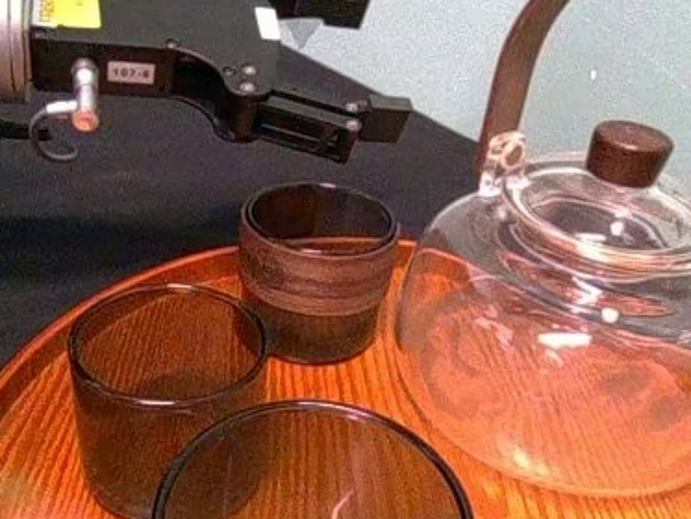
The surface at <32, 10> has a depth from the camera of 28 centimeters.
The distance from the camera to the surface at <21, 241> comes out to 40 centimeters.
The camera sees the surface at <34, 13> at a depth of 28 centimeters.
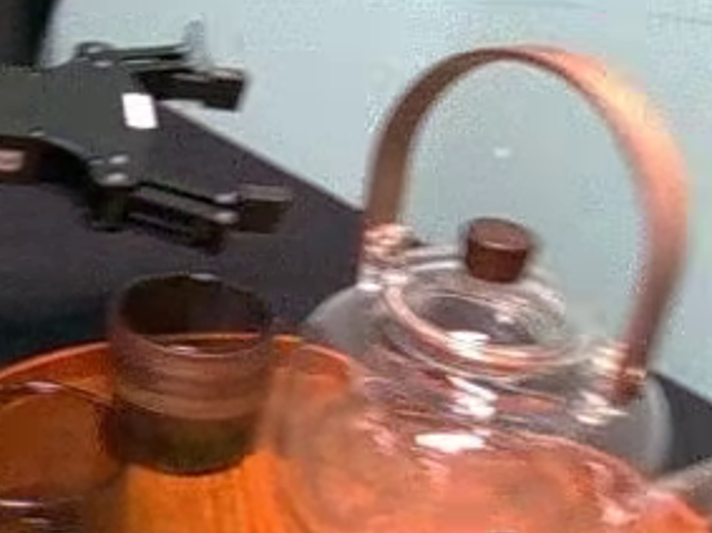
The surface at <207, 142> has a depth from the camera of 81 centimeters.
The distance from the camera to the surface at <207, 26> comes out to 84 centimeters.
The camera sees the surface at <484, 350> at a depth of 34 centimeters.
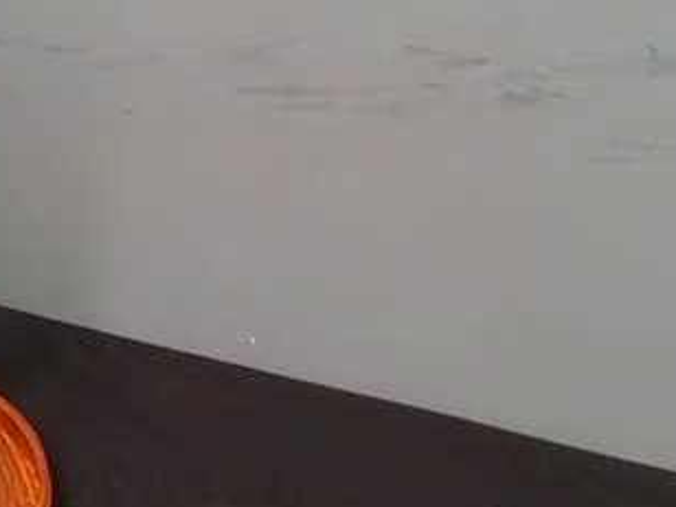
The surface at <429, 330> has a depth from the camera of 46 centimeters.
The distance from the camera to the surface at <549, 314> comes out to 43 centimeters.
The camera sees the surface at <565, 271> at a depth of 42 centimeters.
